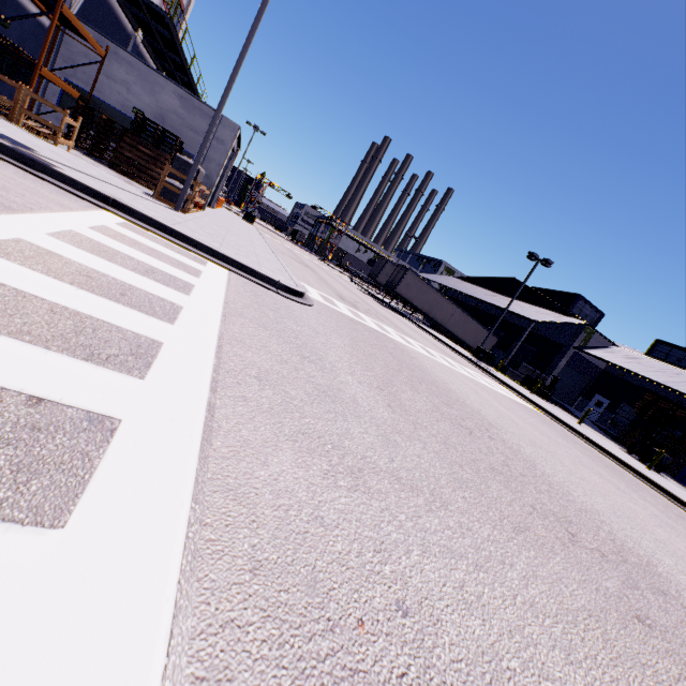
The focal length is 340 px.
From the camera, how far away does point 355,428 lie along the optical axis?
13.3 ft

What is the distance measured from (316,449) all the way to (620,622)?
3.25 m

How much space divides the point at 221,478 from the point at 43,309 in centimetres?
222

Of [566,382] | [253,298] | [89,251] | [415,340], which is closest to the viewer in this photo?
[89,251]

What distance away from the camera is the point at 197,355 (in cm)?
363

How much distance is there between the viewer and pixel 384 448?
3.95 meters

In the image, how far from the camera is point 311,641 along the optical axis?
5.26 feet

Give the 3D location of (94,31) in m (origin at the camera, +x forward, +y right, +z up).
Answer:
(15.84, -11.46, 14.38)

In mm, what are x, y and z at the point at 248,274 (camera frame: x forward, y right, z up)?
(9305, -2573, 1846)

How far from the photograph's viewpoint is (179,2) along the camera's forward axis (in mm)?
17391

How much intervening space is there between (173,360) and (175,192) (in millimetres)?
12039

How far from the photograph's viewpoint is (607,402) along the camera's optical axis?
3431 cm

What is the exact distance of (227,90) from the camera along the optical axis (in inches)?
449

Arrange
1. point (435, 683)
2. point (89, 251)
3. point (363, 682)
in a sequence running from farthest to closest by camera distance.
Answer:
point (89, 251), point (435, 683), point (363, 682)

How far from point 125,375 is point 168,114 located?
2052cm

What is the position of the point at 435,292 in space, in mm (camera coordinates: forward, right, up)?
(36469, 9858, 5413)

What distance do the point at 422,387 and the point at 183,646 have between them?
7327mm

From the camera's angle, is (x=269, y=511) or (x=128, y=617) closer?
(x=128, y=617)

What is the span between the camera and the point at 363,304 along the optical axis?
22.2 metres

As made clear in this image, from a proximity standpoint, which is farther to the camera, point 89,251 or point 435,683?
point 89,251

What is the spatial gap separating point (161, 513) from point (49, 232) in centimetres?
481

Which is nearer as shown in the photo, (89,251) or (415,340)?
(89,251)

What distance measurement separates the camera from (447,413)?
7.14 m
